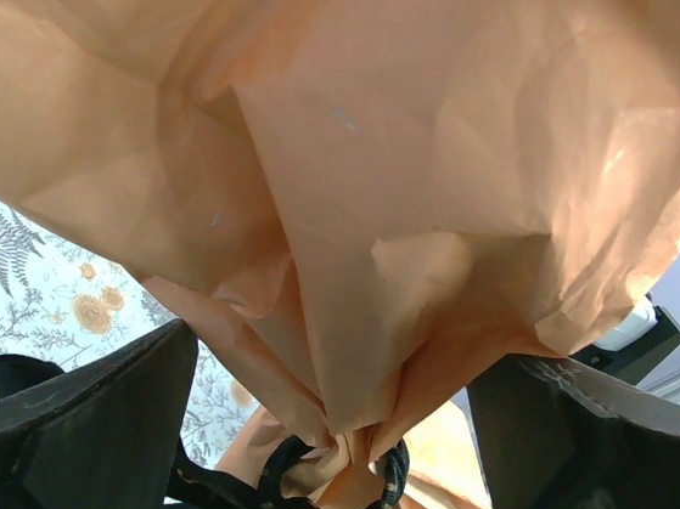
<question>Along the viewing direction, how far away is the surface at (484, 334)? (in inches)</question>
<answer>Depth: 4.3 in.</answer>
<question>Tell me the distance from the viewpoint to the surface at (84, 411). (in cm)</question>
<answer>Maybe 8.0 cm.</answer>
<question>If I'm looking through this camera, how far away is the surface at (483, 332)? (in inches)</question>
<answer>Estimated at 4.3 in.</answer>
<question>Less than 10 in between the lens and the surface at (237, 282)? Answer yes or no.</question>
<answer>yes</answer>
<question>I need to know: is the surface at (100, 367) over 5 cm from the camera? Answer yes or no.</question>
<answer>yes</answer>
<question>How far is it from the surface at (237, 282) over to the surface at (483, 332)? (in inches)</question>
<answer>Straight line: 2.1 in.</answer>
